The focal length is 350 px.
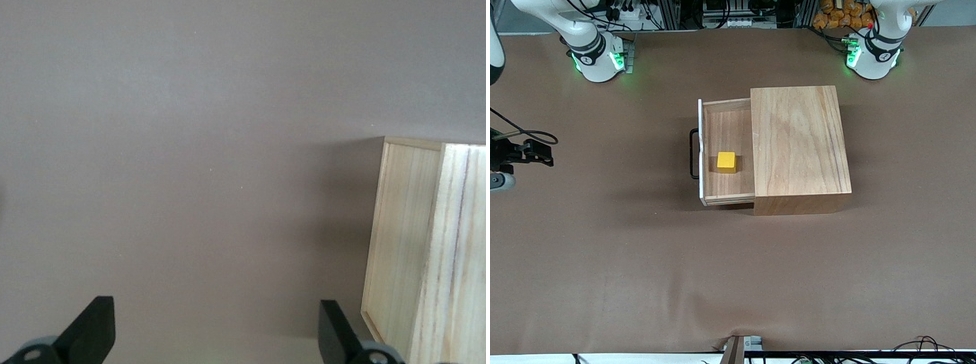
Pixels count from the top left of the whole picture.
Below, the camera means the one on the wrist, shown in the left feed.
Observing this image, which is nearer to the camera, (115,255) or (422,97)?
(422,97)

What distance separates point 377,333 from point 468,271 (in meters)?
0.221

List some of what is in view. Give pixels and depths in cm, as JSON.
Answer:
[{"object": "box", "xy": [453, 257], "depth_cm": 43.7}]

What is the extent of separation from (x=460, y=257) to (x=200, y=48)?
518 millimetres

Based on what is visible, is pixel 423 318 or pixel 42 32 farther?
pixel 42 32

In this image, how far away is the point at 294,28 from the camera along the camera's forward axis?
1.997ft

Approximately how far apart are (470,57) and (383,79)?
14.9cm

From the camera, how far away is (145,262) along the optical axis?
689 mm

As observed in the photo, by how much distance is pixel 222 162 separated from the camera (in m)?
0.651

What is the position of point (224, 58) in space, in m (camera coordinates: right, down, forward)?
(-0.032, -0.219, 0.622)

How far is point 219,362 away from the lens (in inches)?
28.13

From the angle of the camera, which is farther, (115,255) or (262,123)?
(115,255)

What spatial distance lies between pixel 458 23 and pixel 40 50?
2.428ft

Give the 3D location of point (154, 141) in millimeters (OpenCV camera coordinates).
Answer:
(-165, -76, 651)

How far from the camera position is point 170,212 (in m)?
0.671

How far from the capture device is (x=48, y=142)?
0.662 m

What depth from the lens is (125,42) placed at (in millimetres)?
626

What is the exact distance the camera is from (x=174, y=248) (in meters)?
0.681
